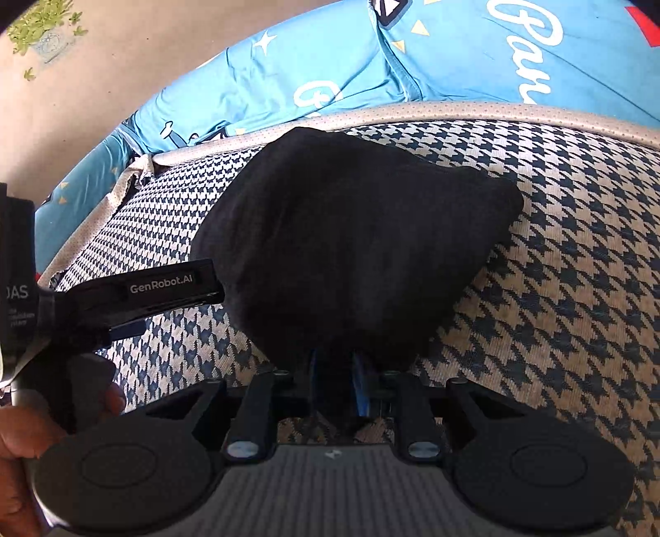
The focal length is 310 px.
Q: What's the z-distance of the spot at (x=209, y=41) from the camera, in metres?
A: Around 0.953 metres.
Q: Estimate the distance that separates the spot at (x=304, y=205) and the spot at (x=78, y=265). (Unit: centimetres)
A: Around 58.5 centimetres, point to point.
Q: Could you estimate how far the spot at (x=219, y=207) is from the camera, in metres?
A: Roughly 0.245 metres.
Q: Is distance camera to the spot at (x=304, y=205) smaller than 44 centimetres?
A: Yes.
